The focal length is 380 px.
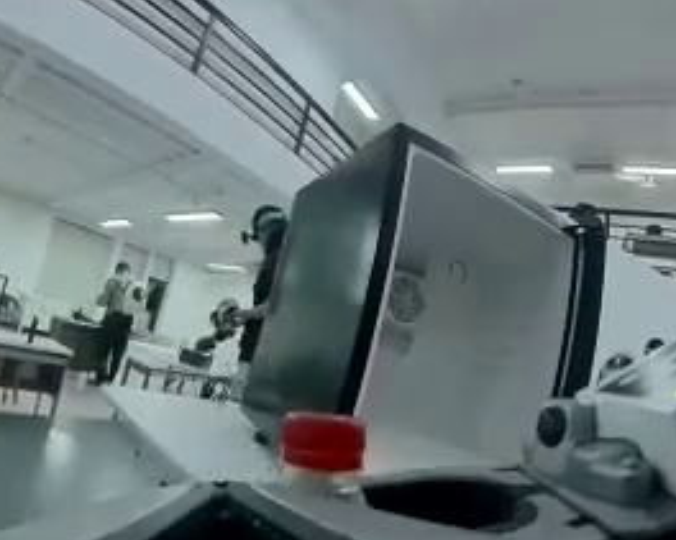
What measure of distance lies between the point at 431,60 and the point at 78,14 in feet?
18.486

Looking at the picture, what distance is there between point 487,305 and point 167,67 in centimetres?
301.1

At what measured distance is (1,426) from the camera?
1.628 metres

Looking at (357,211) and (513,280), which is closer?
(357,211)

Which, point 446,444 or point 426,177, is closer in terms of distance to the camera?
point 426,177

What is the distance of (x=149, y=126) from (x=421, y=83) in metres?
5.127

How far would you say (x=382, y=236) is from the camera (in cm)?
48.6

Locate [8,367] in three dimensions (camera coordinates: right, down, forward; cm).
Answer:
(-222.4, 67.9, 195.3)

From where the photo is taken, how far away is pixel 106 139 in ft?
11.620

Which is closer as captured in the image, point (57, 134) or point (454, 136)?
point (57, 134)

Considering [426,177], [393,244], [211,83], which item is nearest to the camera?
[393,244]

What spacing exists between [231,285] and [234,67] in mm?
5316

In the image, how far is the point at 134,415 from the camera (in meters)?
0.515

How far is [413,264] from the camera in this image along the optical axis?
2.535ft

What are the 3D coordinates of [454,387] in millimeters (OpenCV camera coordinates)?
(241, 232, 779)

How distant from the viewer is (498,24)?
5.308 metres

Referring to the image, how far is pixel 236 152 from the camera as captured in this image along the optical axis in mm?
3416

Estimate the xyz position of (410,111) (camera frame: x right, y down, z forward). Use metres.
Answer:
(1.386, -2.824, 6.907)

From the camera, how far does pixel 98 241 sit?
627.6 centimetres

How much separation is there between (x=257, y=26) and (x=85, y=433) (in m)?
4.372

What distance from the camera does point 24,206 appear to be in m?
5.411

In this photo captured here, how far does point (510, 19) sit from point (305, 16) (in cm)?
297.7

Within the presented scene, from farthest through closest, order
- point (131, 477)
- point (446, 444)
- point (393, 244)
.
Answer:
1. point (131, 477)
2. point (446, 444)
3. point (393, 244)
